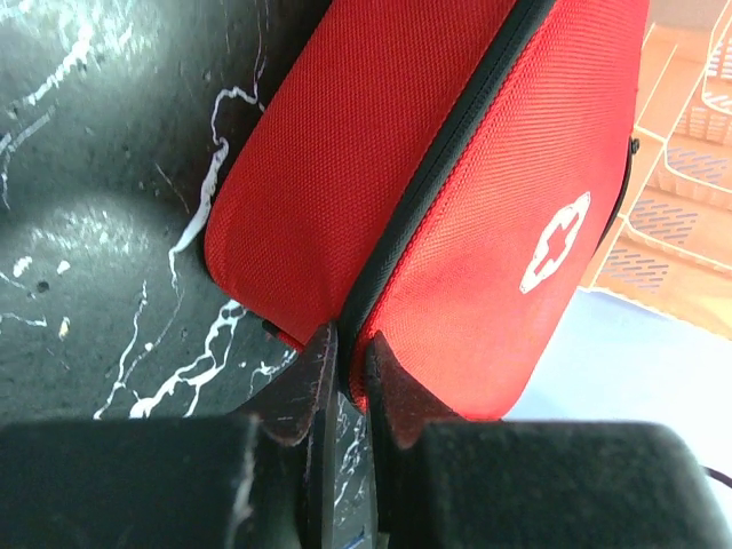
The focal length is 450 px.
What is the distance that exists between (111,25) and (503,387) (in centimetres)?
24.4

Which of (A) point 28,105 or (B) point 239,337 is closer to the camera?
(A) point 28,105

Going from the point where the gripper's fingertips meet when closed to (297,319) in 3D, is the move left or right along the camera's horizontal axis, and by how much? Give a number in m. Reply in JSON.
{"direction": "left", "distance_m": 0.020}

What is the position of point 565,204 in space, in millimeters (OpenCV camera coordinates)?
(92, -33, 198)

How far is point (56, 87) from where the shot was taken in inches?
5.00

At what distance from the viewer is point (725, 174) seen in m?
0.61

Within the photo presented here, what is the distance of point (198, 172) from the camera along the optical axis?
17.2cm

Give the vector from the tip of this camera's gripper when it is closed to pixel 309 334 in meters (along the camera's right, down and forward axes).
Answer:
(-0.015, 0.001, 0.008)

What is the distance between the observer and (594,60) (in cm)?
15.8

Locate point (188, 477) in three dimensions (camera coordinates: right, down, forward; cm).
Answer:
(-1.2, 1.4, 3.1)

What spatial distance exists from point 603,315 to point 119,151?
2.740ft

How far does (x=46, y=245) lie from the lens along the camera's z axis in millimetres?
143

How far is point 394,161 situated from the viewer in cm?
13.5

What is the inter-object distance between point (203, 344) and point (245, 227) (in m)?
0.08

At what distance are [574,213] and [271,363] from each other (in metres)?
0.18

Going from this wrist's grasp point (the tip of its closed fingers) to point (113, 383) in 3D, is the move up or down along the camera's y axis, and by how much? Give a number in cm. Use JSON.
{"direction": "down", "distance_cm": 2.5}

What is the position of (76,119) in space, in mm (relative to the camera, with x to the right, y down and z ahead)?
(-85, -48, 134)

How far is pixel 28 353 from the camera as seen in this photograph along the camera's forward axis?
153 mm

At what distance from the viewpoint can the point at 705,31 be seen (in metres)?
0.38

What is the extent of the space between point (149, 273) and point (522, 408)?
83.4 cm

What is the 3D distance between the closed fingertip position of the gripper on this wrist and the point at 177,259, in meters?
0.08

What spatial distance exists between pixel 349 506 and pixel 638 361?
580 millimetres

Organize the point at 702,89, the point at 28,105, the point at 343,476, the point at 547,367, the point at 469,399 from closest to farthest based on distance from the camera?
1. the point at 28,105
2. the point at 469,399
3. the point at 343,476
4. the point at 702,89
5. the point at 547,367

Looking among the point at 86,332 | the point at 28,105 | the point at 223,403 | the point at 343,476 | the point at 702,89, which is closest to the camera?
the point at 28,105

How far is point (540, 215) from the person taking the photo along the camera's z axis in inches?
7.20

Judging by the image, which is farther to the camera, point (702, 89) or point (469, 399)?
point (702, 89)

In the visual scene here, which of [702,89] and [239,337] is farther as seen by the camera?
[702,89]
